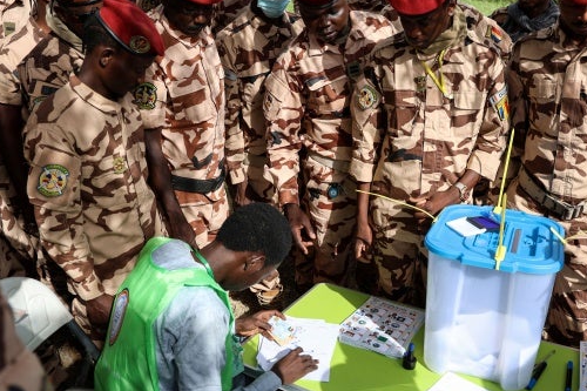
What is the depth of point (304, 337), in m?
2.000
